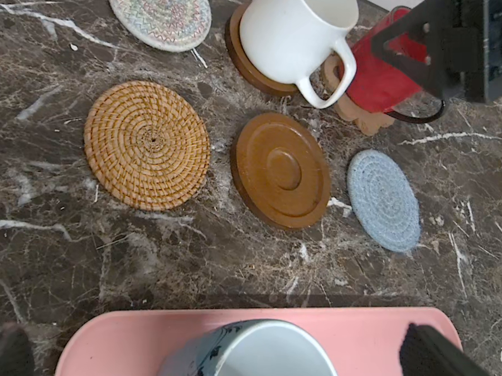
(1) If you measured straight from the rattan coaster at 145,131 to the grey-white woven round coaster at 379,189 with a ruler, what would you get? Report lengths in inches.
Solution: Approximately 10.7 in.
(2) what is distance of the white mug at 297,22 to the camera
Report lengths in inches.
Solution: I'd estimate 13.2 in.
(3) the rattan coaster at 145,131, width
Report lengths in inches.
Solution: 4.2 in
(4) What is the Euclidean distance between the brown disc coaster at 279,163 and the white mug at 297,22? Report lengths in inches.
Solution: Around 4.9 in.
